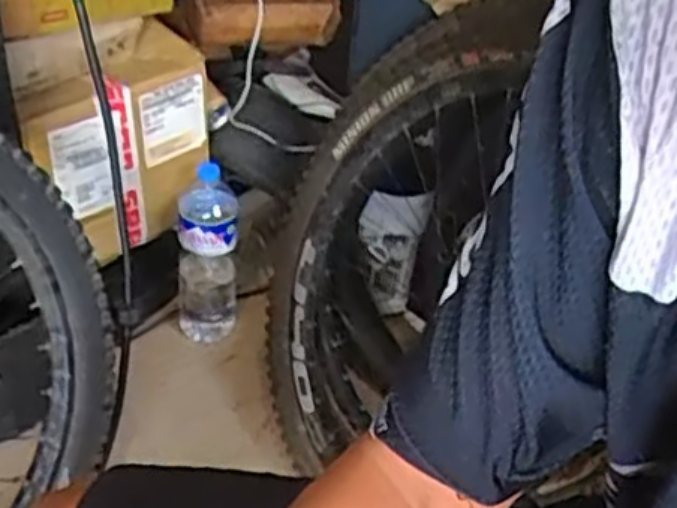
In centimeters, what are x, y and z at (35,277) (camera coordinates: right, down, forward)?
(-33.5, 2.7, 99.3)

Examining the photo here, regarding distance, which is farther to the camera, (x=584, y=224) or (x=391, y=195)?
(x=391, y=195)

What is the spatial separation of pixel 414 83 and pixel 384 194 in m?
0.24

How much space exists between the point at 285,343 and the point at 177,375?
0.22m

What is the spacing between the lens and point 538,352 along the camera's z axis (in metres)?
0.32

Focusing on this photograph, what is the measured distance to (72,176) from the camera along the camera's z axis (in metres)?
1.17

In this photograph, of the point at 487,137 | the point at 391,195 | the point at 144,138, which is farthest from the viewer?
the point at 391,195

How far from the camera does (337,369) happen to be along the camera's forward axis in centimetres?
128.6

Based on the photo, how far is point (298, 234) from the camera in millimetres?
1244

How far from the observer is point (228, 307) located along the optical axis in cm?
141.4

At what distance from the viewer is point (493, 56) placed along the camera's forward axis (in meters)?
1.04

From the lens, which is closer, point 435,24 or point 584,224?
point 584,224

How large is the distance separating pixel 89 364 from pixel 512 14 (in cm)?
65.3

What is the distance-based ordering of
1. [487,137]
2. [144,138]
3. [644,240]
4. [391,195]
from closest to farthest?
[644,240] < [487,137] < [144,138] < [391,195]

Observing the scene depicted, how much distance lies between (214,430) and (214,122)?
0.45m

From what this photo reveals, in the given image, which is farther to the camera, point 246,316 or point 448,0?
point 246,316

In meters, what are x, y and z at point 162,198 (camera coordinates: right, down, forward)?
(-0.255, -0.080, 1.309)

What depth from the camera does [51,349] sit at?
3.313ft

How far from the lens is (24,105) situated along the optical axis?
3.662 feet

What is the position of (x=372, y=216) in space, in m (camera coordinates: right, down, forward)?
(0.051, -0.057, 1.386)

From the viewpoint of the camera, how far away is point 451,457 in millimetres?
361

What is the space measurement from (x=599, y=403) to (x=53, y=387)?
81.3 centimetres

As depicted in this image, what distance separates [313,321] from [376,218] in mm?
222
